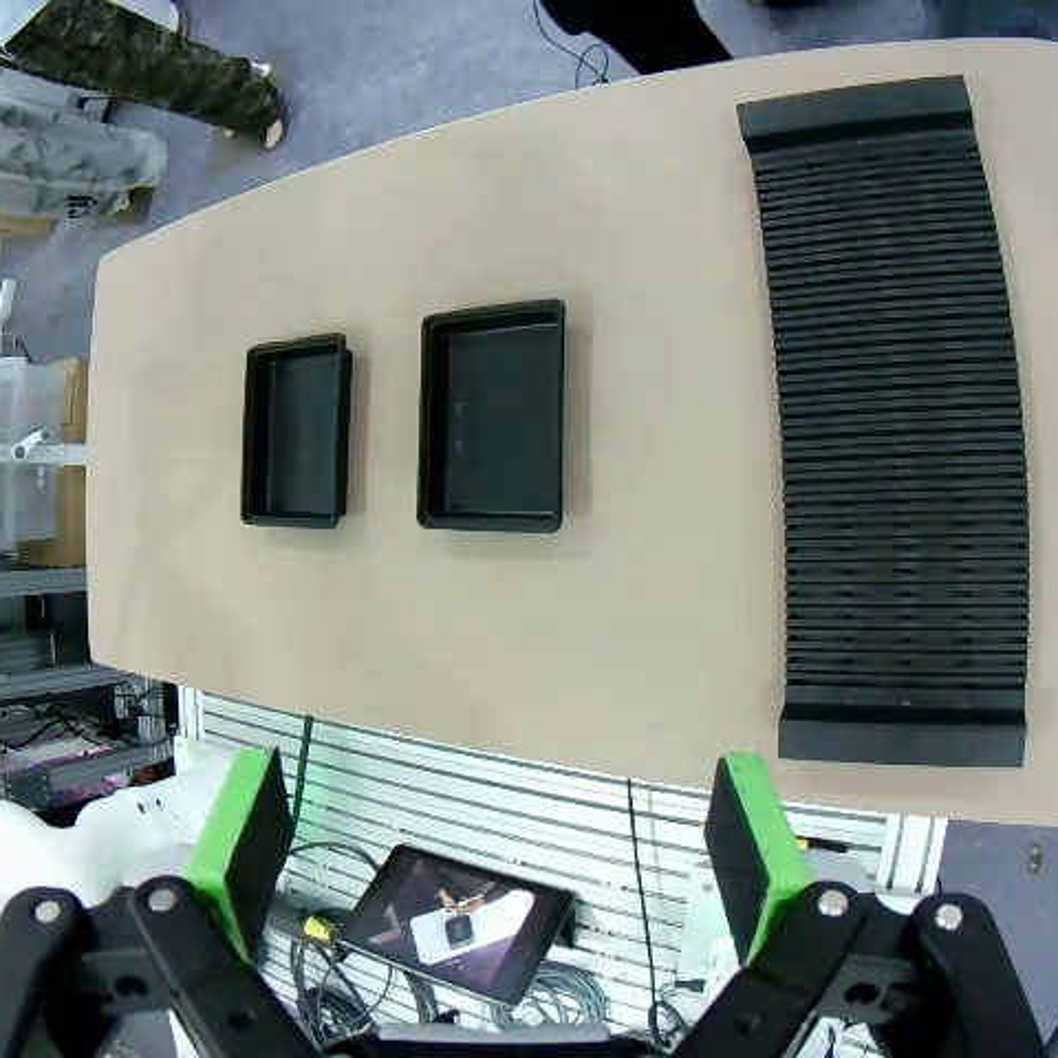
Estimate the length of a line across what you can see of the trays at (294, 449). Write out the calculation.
True size ~ 19.0 cm
Endpoints: (292, 525), (299, 340)
Apparent size = sqrt((299 - 292)**2 + (525 - 340)**2) = 185 px
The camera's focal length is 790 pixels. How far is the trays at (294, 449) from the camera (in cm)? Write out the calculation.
Depth = focal length * true size / apparent size = 790 * 19.0 / 185 = 81.1 cm
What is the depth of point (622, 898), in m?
0.777
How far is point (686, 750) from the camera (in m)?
0.603
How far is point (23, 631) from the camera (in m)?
2.353
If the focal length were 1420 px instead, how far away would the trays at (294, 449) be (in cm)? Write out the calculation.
Depth = focal length * true size / apparent size = 1420 * 19.0 / 185 = 145.8 cm
